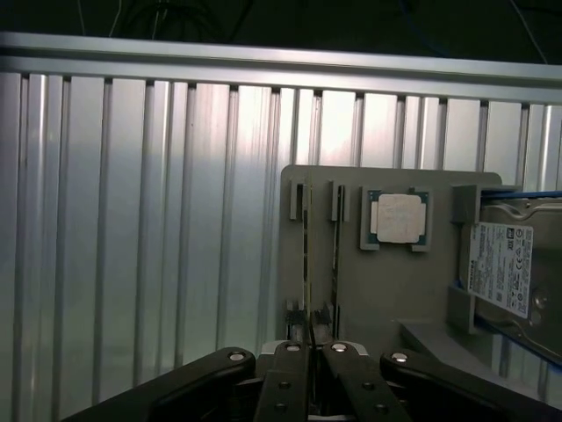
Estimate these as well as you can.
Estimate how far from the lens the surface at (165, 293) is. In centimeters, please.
33.0 centimeters

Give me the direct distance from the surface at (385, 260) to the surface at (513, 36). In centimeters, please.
129.9 centimeters

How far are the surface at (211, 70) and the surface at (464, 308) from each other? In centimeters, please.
31.2 centimeters

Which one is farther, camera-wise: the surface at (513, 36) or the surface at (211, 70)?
the surface at (513, 36)

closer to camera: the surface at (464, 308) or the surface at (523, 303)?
the surface at (523, 303)

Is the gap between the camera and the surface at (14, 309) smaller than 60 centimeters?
yep

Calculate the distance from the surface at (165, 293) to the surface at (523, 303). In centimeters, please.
29.2 centimeters

